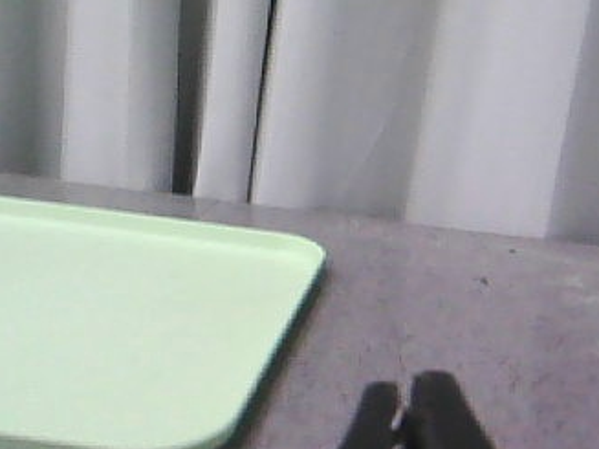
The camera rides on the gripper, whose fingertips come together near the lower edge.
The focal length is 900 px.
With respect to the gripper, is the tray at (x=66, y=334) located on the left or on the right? Left
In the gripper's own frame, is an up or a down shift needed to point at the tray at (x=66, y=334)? Down
